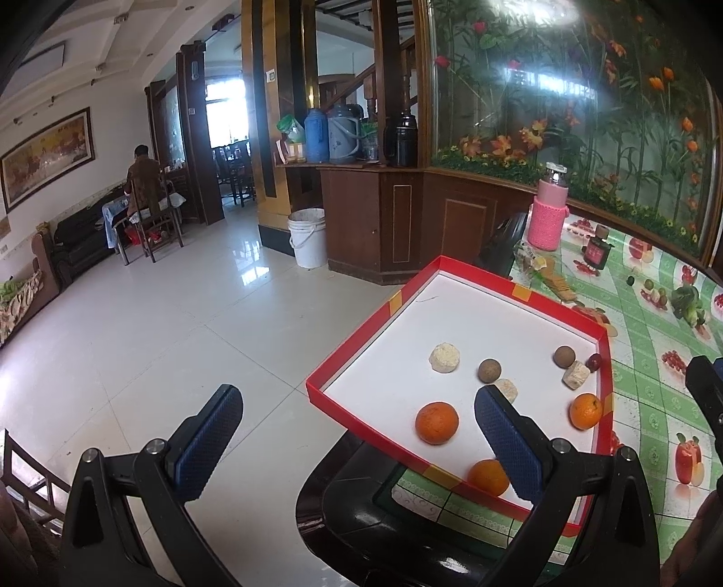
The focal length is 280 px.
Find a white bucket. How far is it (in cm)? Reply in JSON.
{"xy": [307, 225], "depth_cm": 180.5}
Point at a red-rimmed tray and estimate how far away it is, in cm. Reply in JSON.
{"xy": [375, 384], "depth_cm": 23.9}
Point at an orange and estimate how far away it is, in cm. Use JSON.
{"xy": [488, 475], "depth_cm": 14.5}
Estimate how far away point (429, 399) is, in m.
0.225
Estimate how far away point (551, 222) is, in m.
0.452
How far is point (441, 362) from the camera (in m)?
0.239
